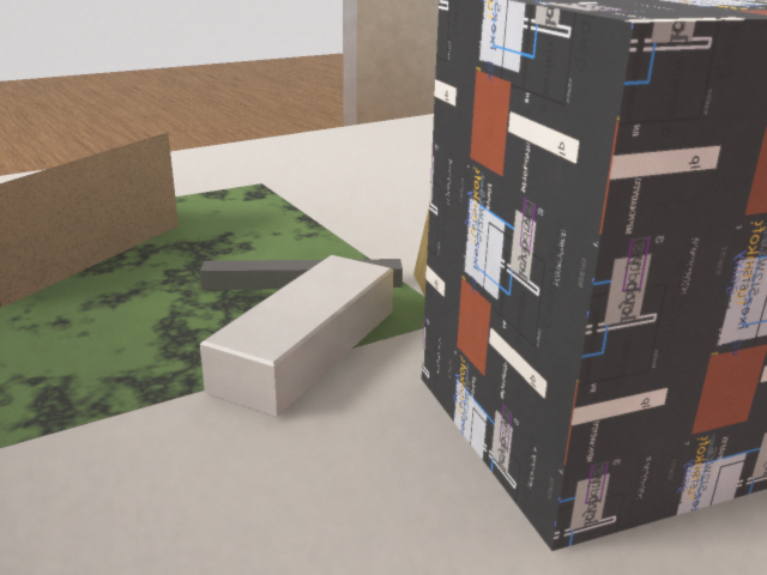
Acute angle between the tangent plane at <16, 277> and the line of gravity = 0 deg
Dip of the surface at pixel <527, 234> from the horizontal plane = 90 deg
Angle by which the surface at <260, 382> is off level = 90 deg
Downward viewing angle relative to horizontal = 26 deg
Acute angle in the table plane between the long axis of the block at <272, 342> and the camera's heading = 27 deg
